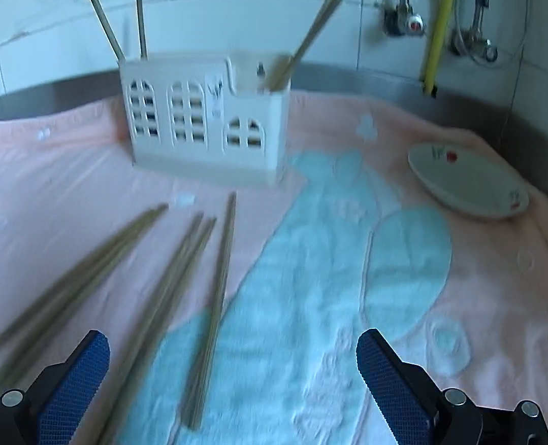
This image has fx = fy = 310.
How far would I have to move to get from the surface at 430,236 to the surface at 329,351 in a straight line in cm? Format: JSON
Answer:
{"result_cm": 18}
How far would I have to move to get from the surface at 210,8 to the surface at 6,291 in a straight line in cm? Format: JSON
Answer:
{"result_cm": 45}
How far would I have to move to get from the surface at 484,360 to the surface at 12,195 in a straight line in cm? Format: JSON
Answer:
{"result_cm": 55}
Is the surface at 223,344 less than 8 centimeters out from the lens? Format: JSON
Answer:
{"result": false}
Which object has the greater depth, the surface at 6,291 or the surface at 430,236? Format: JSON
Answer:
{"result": "surface at 430,236"}
